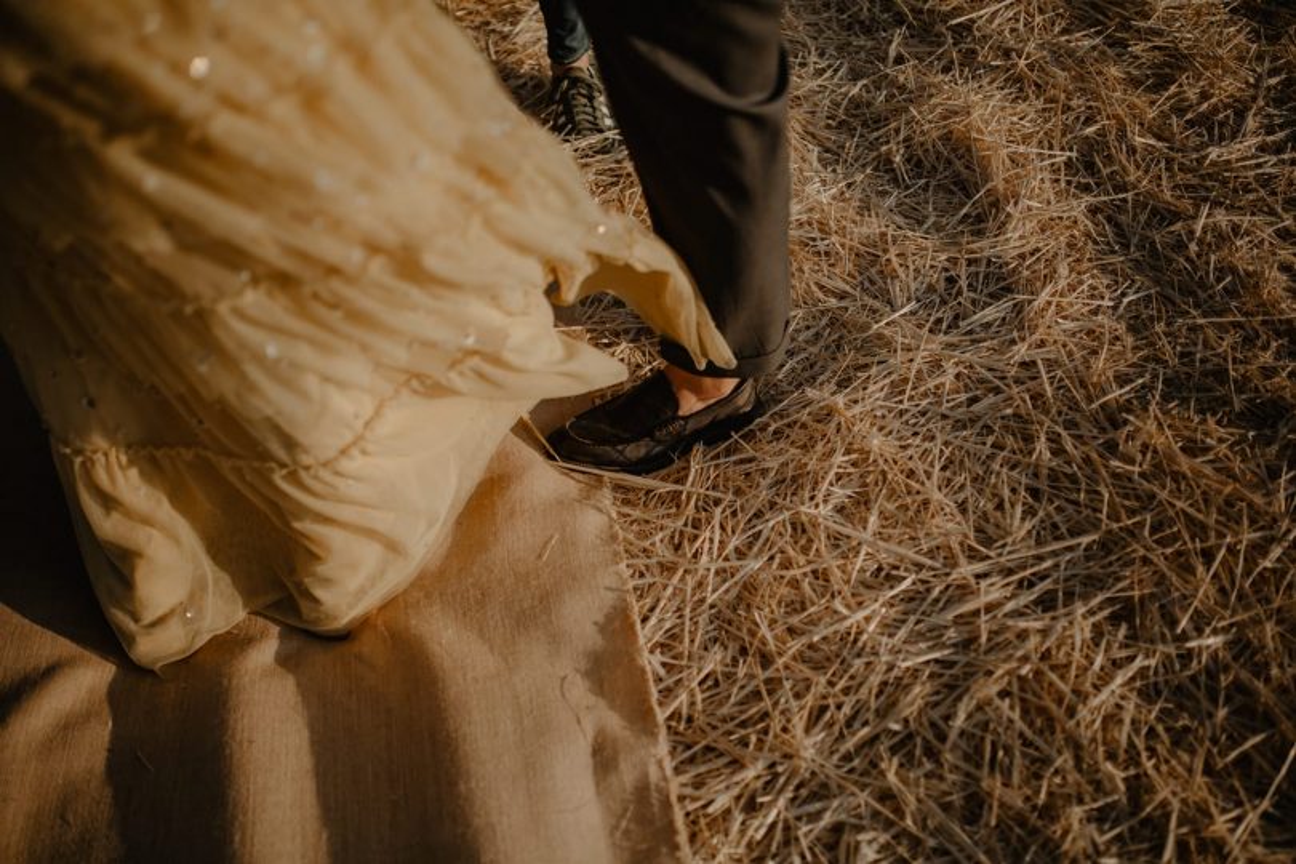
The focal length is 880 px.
For the black lace-up shoe seen at 650,428, the width is 11.1 centimeters.
The distance from the camera to the black lace-up shoe seen at 650,428 is 110.5 centimeters.
Judging from the image, the black lace-up shoe seen at 650,428 is about 27.0 centimeters long.
